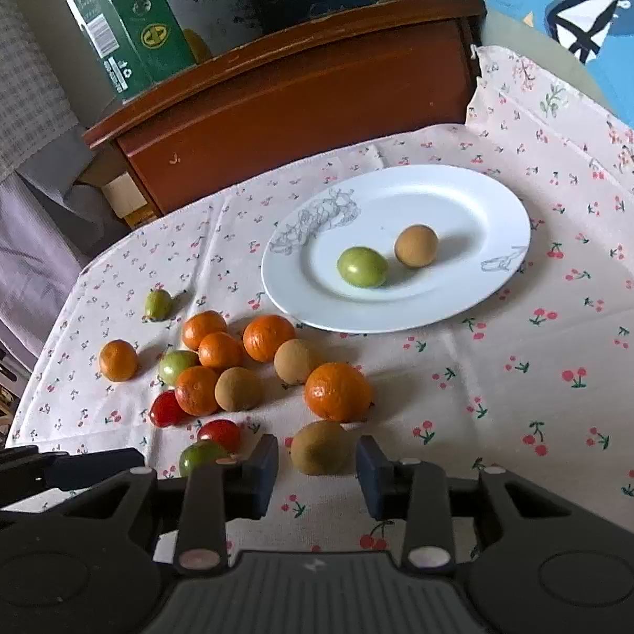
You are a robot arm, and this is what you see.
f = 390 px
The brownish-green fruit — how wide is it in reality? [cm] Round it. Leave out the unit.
3

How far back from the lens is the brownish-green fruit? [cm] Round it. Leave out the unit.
18

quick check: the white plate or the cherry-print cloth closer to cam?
cherry-print cloth

